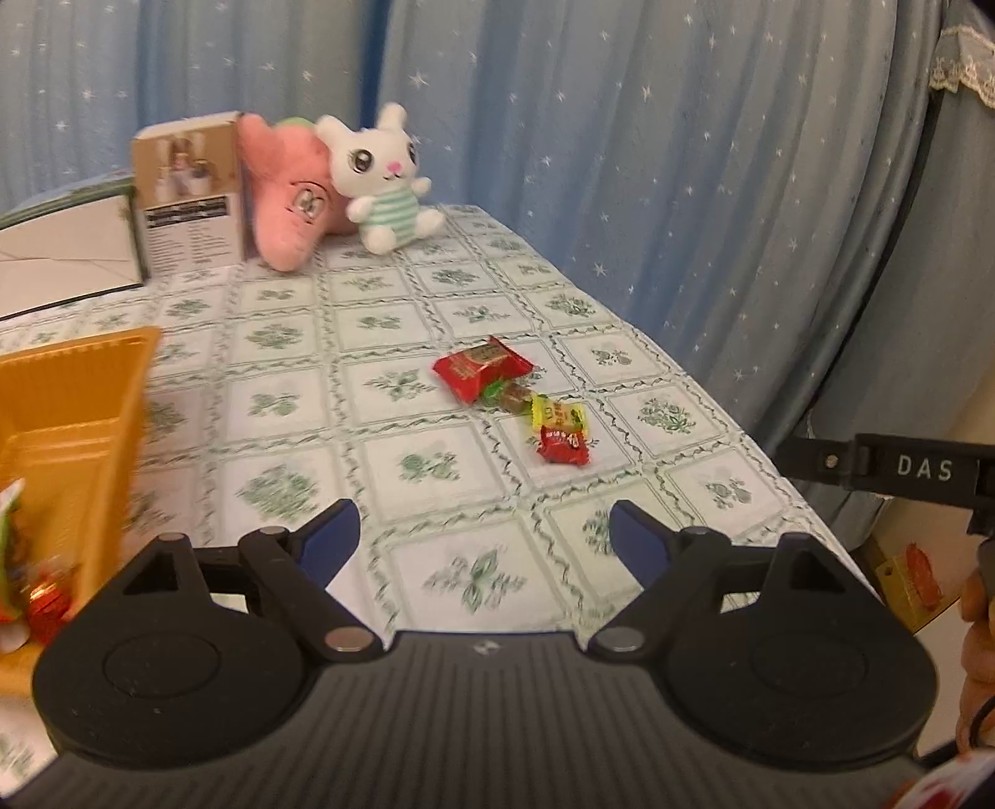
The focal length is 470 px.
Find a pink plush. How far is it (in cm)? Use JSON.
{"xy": [298, 206], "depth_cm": 50.2}
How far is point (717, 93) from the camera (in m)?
0.69
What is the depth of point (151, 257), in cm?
45.4
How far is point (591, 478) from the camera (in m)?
0.32
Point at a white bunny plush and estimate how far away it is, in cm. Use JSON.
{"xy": [374, 164], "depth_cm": 48.8}
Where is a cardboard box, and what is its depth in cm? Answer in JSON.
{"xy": [188, 175], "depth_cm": 41.8}
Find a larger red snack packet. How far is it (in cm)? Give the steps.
Pixel: (467, 372)
Edge pixels: (448, 384), (512, 351)
Apparent size = √((512 - 448)² + (384 - 351)²) = 72 px
Physical size ≈ 5.9 cm
Distance from the camera = focal length · physical size / apparent size = 470 · 5.9 / 72 = 38.5 cm
